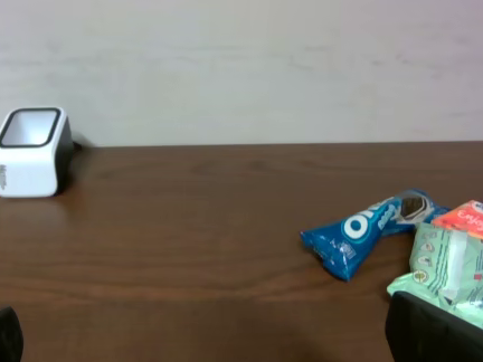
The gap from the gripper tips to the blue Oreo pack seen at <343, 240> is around 28 cm.
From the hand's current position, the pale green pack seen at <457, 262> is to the right.
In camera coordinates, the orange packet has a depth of 37 cm.
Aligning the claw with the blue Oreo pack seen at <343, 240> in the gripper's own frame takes 14 cm right and 11 cm down.
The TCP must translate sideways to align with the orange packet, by 29 cm right.
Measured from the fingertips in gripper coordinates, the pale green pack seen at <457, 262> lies 22 cm right, 10 cm down and 18 cm forward.
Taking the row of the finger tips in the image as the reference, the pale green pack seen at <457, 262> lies above it.
